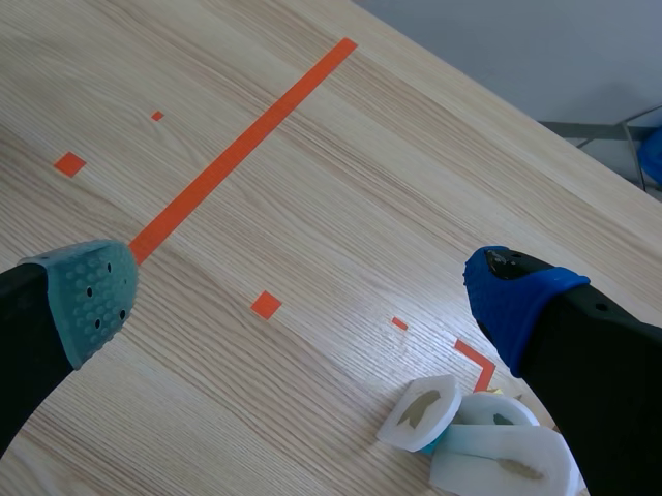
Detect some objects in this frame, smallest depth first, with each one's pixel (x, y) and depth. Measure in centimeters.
blue plastic object: [92, 285], 9.3 cm
blue plastic object: [510, 310], 9.4 cm
white plastic container: [468, 460], 28.2 cm
white plastic container: [428, 405], 29.0 cm
white plastic container: [478, 408], 31.6 cm

